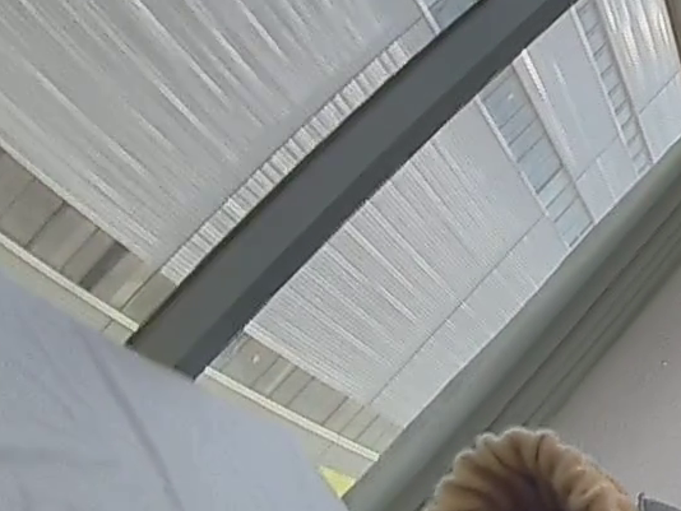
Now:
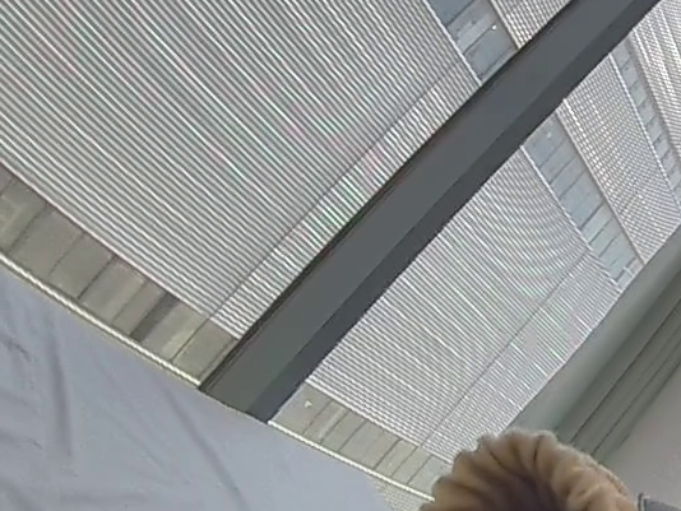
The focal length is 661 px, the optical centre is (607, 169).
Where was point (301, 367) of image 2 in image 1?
[238, 316]
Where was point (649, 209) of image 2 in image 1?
[607, 175]
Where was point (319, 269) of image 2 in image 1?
[253, 224]
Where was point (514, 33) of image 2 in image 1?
out of view
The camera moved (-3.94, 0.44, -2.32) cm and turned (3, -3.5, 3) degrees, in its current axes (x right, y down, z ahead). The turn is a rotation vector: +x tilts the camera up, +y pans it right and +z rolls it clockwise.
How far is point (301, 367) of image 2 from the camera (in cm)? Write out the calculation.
Match in image 1: (238, 316)
Lens distortion: too large to triangulate
Depth by eye ≈ 125.6 cm
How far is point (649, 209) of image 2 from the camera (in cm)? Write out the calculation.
Match in image 1: (607, 175)
Lens distortion: small
Corrected for the turn = (607, 175) rotated by (-3, 3.5, -3) degrees = (649, 209)
Shift in x = 649 − 649 = 0 px, too small to triangulate
Depth by eye ≈ 209.5 cm
